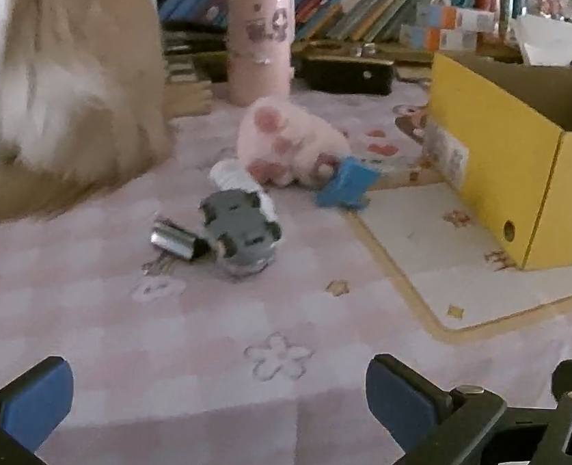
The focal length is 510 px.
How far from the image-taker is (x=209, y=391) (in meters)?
0.27

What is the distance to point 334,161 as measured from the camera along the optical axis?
17.68 inches

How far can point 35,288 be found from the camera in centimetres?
33.3

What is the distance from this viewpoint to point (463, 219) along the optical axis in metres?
0.44

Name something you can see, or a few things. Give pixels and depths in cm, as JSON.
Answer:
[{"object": "long-haired cat", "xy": [15, 61], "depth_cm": 37.6}, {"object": "small silver cylinder", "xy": [175, 239], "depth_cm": 36.7}, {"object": "pink checked tablecloth", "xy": [193, 355], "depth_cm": 29.3}, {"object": "grey toy car", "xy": [240, 232], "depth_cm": 33.7}, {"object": "pink plush toy", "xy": [292, 140], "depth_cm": 43.8}]

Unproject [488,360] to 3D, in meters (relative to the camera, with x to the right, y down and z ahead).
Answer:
(0.132, 0.080, 0.304)

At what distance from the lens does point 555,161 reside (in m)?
0.32

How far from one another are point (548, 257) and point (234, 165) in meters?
0.27

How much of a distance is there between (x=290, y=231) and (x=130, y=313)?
0.485 ft

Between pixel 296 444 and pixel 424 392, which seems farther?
pixel 296 444

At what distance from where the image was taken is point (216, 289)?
34.5 cm

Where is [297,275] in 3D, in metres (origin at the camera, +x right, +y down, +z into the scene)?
(0.008, 0.031, 0.361)

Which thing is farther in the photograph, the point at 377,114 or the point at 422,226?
the point at 377,114

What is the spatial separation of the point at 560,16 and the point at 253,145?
825mm

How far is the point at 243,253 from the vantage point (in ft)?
1.08

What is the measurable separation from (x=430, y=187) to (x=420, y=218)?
0.218ft

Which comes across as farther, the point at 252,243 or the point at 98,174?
the point at 98,174

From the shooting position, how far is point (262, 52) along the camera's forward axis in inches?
24.43
